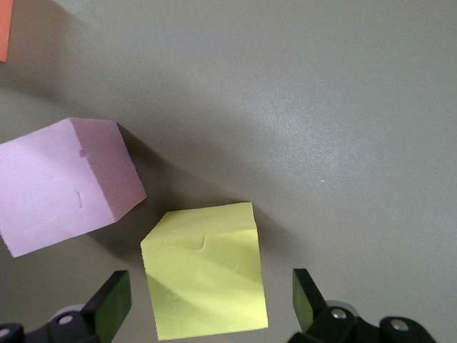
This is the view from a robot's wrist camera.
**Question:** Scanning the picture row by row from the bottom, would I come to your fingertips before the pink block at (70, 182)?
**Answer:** Yes

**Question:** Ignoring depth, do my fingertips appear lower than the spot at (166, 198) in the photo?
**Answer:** Yes

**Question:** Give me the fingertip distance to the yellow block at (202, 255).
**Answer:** Approximately 25 mm

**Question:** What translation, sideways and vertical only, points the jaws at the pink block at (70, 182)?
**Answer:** 73 mm left; 56 mm up

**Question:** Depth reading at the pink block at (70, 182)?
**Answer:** Approximately 144 mm

